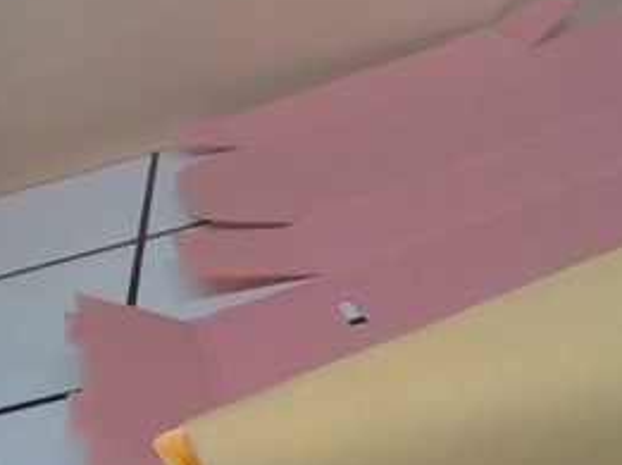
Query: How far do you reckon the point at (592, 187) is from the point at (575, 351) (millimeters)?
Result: About 244 mm apart.
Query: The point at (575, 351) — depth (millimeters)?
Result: 85 mm.
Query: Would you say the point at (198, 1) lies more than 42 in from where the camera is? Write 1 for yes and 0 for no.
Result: 0
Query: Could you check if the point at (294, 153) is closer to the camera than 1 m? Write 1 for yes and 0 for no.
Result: 1
